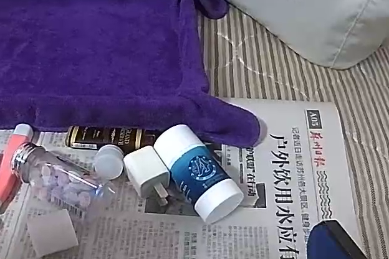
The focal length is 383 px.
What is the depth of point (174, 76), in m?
0.379
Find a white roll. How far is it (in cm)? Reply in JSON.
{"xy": [53, 231], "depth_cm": 25.1}
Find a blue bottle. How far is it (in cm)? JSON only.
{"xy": [199, 174], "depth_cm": 27.2}
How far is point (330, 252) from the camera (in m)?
0.093
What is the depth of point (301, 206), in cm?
28.6
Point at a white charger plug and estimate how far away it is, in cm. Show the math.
Pixel: (146, 171)
Edge pixels: (135, 151), (164, 202)
Size in pixels = sqrt((164 - 135)^2 + (202 - 151)^2) = 59 px
Actual size: about 4.6 cm
Distance from the camera = focal length * actual size / size in pixels = 383 * 4.6 / 59 = 29.9 cm
